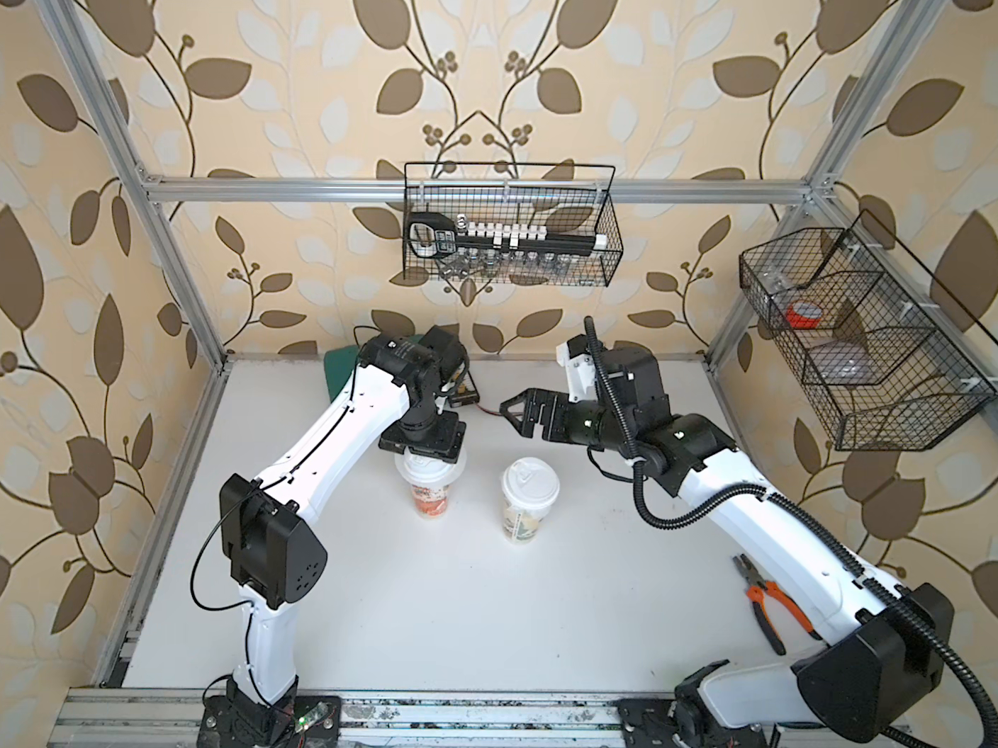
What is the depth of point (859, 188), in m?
0.864
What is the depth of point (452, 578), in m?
0.898
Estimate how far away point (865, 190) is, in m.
0.851
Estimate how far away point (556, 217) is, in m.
0.973
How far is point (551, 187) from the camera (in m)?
0.918
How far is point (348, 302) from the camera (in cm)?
115.5
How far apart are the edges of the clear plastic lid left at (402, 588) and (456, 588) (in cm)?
9.0
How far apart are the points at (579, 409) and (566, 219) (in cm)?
46.6
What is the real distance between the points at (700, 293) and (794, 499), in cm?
45.6
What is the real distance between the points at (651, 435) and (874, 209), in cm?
61.1
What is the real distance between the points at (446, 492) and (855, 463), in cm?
68.8
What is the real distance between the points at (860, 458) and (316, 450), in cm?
91.5
